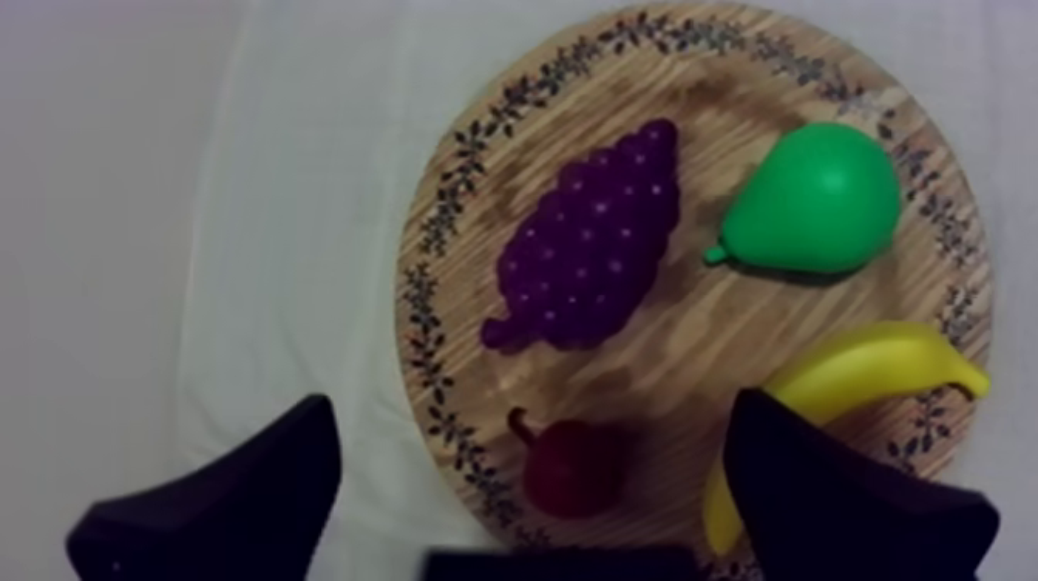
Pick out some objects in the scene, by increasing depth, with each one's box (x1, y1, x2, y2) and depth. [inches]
1. green pear: [704, 122, 899, 274], 8.5 in
2. yellow banana: [703, 321, 990, 555], 9.0 in
3. purple grape bunch: [480, 119, 680, 352], 10.6 in
4. red cherry: [508, 408, 629, 519], 10.7 in
5. round wooden plate: [397, 5, 992, 559], 11.1 in

